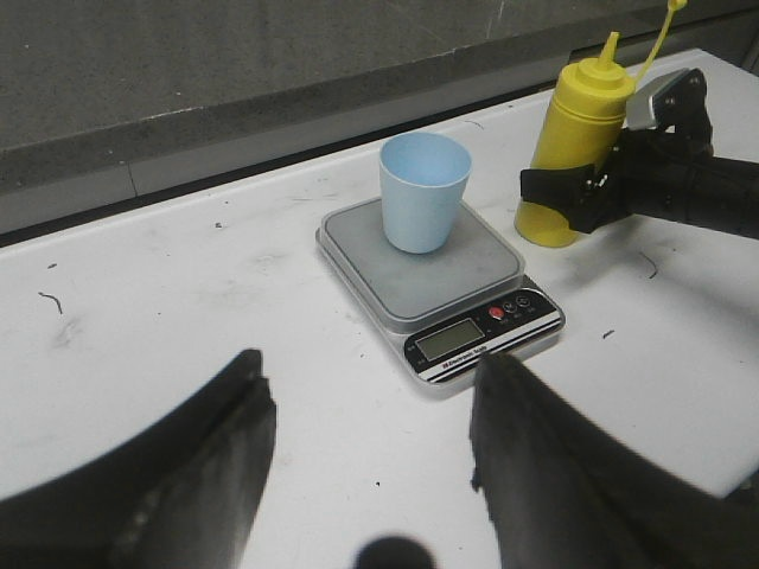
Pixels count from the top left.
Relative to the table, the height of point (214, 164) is 23 millimetres.
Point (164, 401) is 0 millimetres above the table.
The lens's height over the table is 381 millimetres.
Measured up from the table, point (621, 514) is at 315 millimetres.
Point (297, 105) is 76 millimetres above the table.
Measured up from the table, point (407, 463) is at 0 millimetres.
